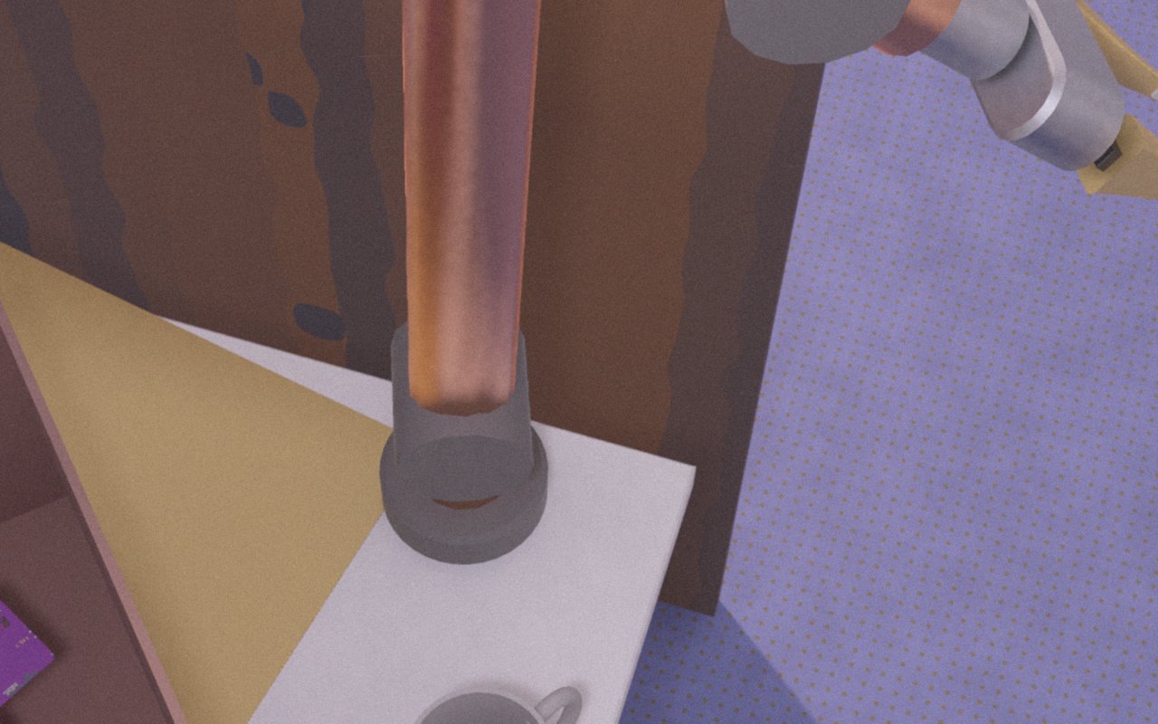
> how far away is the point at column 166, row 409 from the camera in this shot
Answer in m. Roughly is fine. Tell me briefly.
Estimated at 1.3 m.
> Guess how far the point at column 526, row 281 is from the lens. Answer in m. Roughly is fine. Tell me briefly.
Approximately 1.6 m.
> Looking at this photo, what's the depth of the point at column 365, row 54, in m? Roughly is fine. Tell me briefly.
Approximately 1.4 m.
